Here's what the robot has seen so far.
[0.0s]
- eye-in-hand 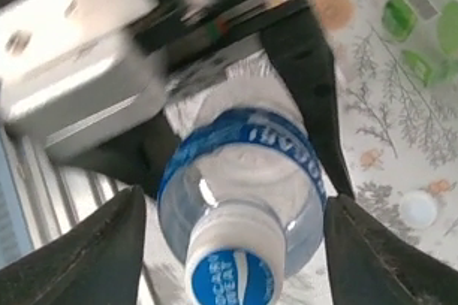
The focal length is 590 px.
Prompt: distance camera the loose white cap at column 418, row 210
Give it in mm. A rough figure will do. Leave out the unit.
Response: 495

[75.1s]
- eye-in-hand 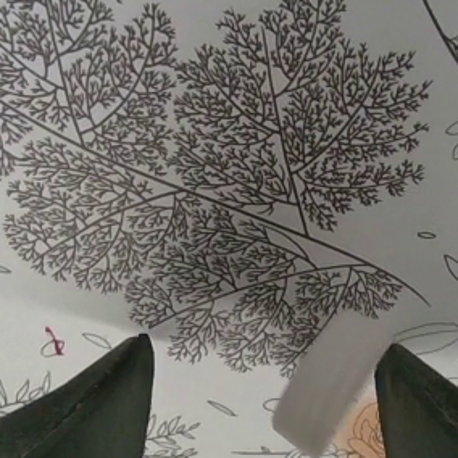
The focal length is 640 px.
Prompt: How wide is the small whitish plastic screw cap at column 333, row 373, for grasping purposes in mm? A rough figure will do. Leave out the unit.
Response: 18

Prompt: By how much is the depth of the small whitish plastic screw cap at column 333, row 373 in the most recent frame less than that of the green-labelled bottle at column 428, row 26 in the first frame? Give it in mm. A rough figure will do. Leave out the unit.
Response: 329

